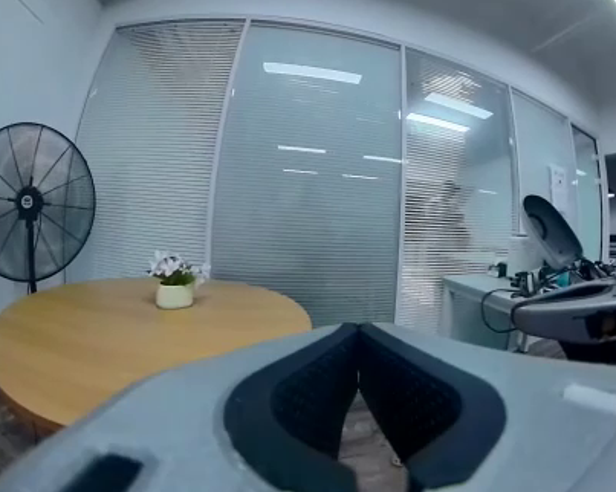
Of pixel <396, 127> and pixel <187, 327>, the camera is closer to pixel <187, 327>.
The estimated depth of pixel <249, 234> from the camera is 1.3 m.
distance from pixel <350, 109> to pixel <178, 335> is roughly 1.4 m
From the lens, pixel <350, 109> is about 1.2 m away.
